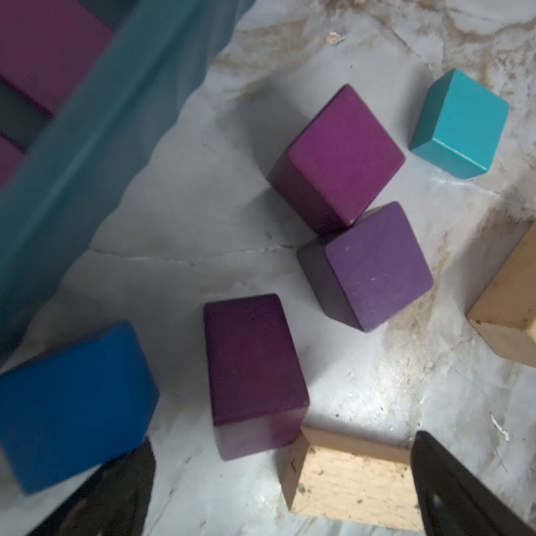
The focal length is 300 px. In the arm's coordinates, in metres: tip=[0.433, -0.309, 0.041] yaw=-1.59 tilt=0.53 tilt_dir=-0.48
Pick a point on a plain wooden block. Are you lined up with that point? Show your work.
Plain wooden block: at (351, 483)
Where the gripper would land: (278, 437)
Offset right in the picture ≈ 0.029 m
Offset up in the picture ≈ -0.021 m
Picture right, in the arm's axes = (cos(yaw), sin(yaw)) = (cos(-1.59), sin(-1.59)) = (-0.019, -1.000)
Picture up, in the arm's axes = (-sin(yaw), cos(yaw)) = (1.000, -0.019)
Move = offset right × picture right + offset up × picture up = 0.029 × (-0.019, -1.000) + (-0.021) × (1.000, -0.019) = (-0.022, -0.029) m
Target = tip + move = (0.433, -0.309) + (-0.022, -0.029) = (0.411, -0.338) m
Length of the move = √((-0.022)² + (-0.029)²) = 0.036 m
Lined up (within 0.02 m)? 0.036 ≥ 0.02, so no
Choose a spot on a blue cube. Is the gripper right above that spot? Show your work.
Blue cube: at (68, 404)
Where the gripper would land: (278, 437)
Offset right in the picture ≈ -0.057 m
Offset up in the picture ≈ 0.021 m
Picture right, in the arm's axes = (cos(yaw), sin(yaw)) = (cos(-1.59), sin(-1.59)) = (-0.019, -1.000)
Picture up, in the arm's axes = (-sin(yaw), cos(yaw)) = (1.000, -0.019)
Move = offset right × picture right + offset up × picture up = -0.057 × (-0.019, -1.000) + 0.021 × (1.000, -0.019) = (0.022, 0.057) m
Target = tip + move = (0.433, -0.309) + (0.022, 0.057) = (0.455, -0.252) m
Length of the move = √(0.022² + 0.057²) = 0.061 m
Lined up (within 0.02 m)? 0.061 ≥ 0.02, so no
